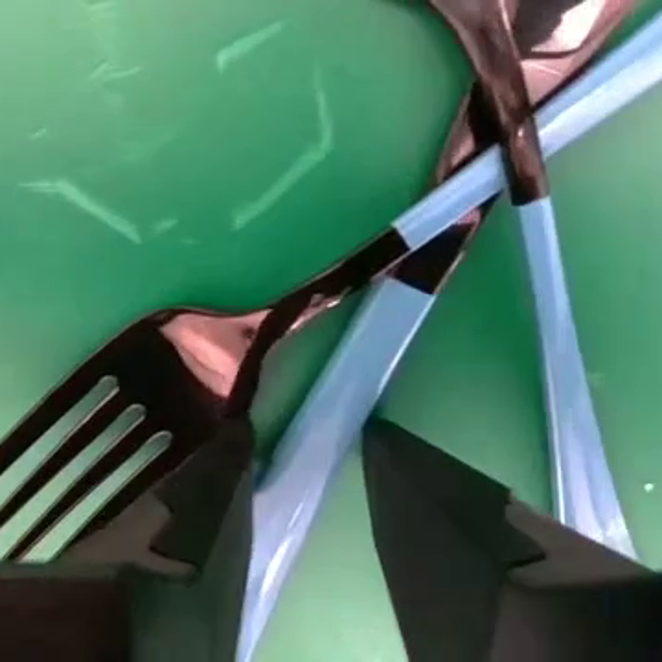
how far do my fingers have to go to hit the dark fork at (146, 383), each way
Round it. Write numbers in words. -> left by one inch, up by one inch, back by zero inches
From what the wrist cam shows, up or down to be dead-on the light-blue handle at (330, 414)? -> up
